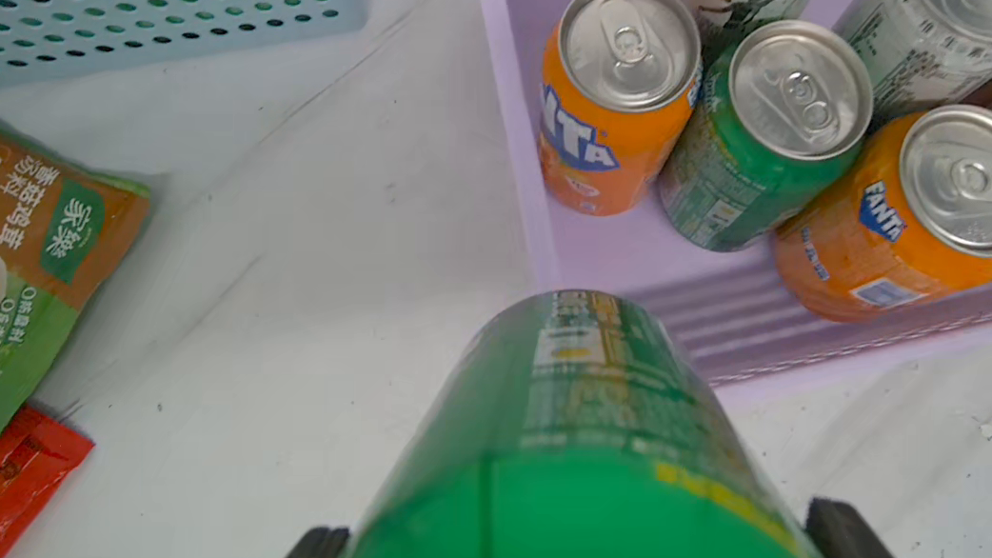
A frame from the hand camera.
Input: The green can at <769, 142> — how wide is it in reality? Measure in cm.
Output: ~5.7 centimetres.
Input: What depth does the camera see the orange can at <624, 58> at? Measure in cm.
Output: ~23.9 centimetres.
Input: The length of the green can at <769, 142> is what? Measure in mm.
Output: ~102 millimetres.
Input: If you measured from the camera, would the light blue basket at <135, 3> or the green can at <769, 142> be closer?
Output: The green can.
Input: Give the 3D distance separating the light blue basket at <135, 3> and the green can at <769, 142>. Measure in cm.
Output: ~29.1 centimetres.
